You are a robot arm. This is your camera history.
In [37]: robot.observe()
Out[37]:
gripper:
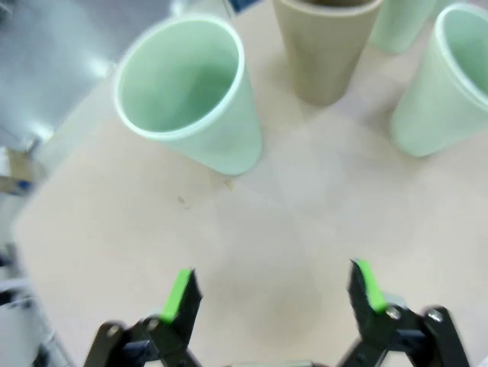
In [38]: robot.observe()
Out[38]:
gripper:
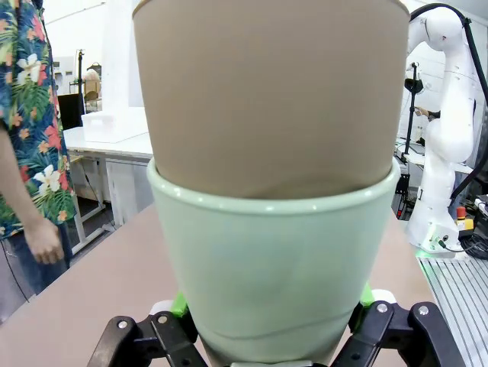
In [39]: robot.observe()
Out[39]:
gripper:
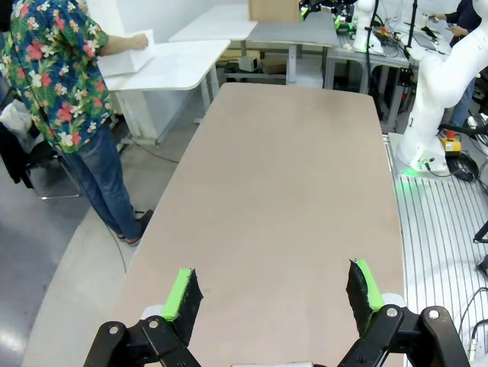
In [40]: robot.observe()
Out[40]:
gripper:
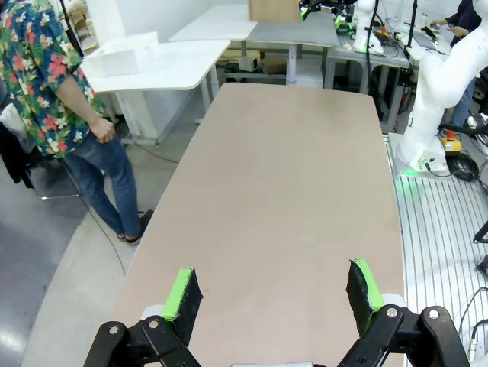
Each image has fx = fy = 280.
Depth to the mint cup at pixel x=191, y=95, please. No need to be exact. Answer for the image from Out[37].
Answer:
24 cm.
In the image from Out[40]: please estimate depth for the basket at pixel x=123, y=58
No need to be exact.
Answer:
Around 121 cm.
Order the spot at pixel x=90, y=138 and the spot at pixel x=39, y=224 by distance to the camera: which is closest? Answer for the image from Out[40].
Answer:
It looks like the spot at pixel x=90, y=138 is nearer.
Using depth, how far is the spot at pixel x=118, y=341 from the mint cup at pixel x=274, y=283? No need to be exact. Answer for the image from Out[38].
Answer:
Estimated: 6 cm.
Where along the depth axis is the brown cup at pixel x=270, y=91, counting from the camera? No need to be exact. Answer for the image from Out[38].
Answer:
It's roughly 5 cm from the lens.
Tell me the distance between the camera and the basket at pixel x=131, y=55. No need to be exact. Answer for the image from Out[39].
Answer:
Maybe 123 cm.
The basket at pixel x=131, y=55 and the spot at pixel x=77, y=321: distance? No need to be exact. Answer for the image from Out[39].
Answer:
Estimated: 155 cm.
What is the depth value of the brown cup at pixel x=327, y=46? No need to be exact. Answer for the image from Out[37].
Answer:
18 cm, roughly.
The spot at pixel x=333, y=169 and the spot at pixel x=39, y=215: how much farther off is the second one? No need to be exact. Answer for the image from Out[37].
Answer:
Around 7 cm, I think.
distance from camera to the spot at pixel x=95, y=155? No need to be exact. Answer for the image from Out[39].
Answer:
About 110 cm.
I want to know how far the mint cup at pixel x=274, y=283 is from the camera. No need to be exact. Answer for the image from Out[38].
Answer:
It's roughly 7 cm from the lens.
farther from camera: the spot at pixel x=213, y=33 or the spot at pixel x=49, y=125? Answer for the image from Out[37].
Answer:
The spot at pixel x=49, y=125, I'd say.
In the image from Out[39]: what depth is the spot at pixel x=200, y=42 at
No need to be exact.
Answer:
Looks like 153 cm.
